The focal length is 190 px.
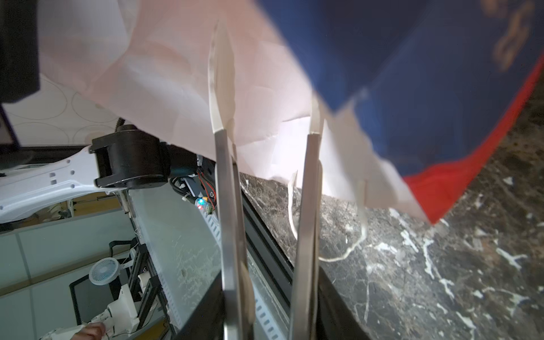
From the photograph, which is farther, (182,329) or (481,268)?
(481,268)

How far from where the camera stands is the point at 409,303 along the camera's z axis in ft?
0.601

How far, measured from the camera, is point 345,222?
214mm

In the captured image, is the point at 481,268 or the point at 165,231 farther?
the point at 165,231

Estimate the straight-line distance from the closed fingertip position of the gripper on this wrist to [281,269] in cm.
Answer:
20.8

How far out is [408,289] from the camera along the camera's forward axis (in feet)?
0.598

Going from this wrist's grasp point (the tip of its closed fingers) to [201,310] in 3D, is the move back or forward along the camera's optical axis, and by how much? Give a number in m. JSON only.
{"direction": "back", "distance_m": 0.028}

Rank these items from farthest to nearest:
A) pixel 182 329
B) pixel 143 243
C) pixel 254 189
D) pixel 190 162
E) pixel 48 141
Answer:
1. pixel 143 243
2. pixel 48 141
3. pixel 190 162
4. pixel 254 189
5. pixel 182 329

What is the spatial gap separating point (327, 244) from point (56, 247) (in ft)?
9.902

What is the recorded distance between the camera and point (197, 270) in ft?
1.436

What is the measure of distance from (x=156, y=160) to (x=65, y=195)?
0.492 feet

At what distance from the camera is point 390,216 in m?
0.186

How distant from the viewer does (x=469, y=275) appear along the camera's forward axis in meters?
0.155

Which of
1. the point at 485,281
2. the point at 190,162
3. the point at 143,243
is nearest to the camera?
the point at 485,281

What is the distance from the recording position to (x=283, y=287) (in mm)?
280

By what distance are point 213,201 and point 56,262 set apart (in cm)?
298.4

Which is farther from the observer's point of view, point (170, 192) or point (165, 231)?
point (165, 231)

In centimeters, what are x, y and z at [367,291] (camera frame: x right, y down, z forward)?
(10.4, 12.6, 20.7)

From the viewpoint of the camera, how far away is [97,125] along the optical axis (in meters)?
0.525

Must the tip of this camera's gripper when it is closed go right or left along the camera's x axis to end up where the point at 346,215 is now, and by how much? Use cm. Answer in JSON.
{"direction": "right", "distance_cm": 8.5}

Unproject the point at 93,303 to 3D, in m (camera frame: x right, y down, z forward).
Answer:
(-1.740, 1.229, 1.848)

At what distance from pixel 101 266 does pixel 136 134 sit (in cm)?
227.7

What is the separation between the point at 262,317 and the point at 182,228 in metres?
0.272

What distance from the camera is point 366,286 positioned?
20.7 centimetres

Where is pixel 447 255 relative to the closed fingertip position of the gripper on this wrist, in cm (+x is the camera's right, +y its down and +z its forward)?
(15.1, 1.9, 6.8)

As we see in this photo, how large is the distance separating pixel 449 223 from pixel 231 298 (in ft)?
0.610

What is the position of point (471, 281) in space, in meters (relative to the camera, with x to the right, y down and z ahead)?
(0.162, 0.086, 0.154)
